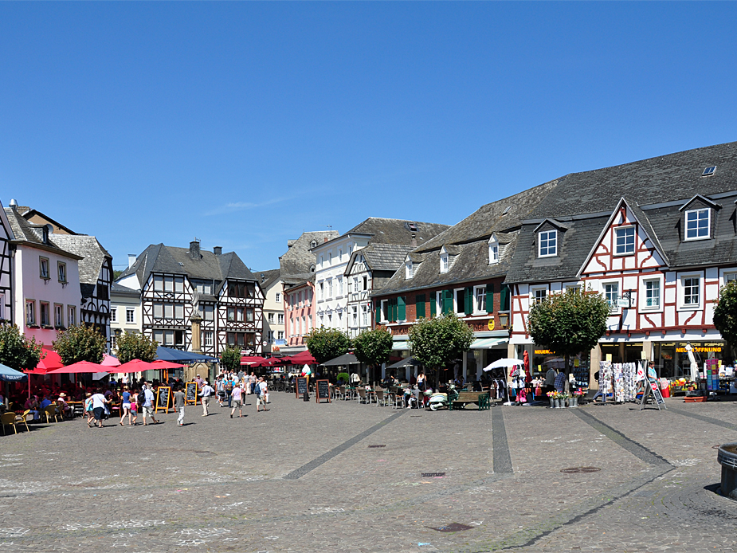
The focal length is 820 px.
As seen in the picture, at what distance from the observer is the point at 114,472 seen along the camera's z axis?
15.7 meters

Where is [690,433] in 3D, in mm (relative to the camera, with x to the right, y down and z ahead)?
(7258, 3530, 18442)

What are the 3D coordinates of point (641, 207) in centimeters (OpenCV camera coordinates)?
(1271, -320, 3804)

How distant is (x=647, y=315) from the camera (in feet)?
121

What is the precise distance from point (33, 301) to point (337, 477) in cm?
3512

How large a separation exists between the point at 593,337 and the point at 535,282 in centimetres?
905

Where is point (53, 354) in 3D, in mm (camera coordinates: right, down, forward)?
(-14503, 3581, 37741)

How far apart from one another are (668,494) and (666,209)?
28106 mm

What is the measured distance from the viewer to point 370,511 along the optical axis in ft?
35.9

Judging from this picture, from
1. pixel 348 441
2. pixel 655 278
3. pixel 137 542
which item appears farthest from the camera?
pixel 655 278

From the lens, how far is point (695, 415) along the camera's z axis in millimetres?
22799

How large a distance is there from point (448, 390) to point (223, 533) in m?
23.3

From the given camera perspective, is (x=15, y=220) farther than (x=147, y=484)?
Yes

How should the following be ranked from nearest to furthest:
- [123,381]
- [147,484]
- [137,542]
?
[137,542] → [147,484] → [123,381]

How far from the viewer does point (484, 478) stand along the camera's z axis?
13567mm

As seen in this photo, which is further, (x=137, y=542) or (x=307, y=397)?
(x=307, y=397)

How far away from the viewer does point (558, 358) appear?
3983 centimetres

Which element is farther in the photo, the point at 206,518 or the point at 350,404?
the point at 350,404

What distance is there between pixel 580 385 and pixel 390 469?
862 inches

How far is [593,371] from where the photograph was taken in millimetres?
38422

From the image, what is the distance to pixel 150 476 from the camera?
14904 mm

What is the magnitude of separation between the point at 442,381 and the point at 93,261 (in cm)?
2606

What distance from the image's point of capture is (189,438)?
74.0ft
